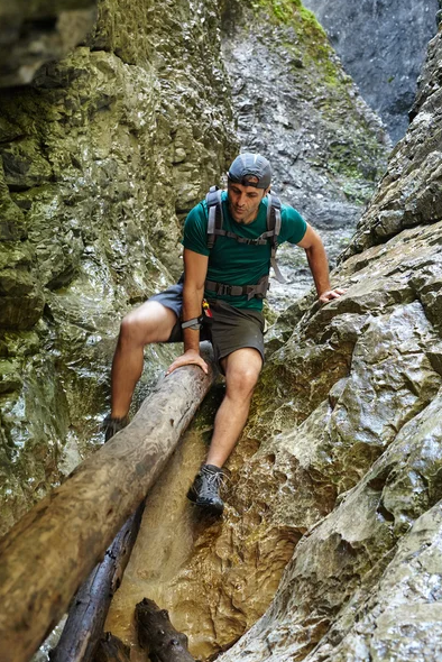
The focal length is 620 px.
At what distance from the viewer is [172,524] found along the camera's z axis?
4503mm

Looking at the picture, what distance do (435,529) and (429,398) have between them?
1735mm

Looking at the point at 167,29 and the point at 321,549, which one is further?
the point at 167,29

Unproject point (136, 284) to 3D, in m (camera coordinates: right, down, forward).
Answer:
(-0.95, -0.52, 6.91)

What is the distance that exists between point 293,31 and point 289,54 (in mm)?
840

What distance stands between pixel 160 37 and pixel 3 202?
5.69 meters

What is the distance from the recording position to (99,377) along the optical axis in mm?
5462

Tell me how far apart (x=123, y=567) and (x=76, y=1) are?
354 cm

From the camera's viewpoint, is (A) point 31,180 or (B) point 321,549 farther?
(A) point 31,180

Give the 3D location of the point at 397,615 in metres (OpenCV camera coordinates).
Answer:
(0.59, 0.96, 2.07)

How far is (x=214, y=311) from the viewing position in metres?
5.21

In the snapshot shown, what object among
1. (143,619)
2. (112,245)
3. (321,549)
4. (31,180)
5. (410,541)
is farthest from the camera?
(112,245)

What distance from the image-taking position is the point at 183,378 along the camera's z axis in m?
4.72

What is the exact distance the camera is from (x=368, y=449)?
3997mm

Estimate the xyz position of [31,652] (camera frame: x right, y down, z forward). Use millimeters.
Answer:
(-630, 1070, 2051)

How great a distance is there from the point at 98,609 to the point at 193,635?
0.70 metres

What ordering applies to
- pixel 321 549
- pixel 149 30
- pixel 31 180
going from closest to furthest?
1. pixel 321 549
2. pixel 31 180
3. pixel 149 30

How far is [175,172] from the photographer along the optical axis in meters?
9.17

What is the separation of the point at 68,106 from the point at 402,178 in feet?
12.1

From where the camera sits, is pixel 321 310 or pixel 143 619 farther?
pixel 321 310

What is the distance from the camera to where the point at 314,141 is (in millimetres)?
17303

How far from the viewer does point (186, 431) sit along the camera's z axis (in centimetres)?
515

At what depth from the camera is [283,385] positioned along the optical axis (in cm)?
502
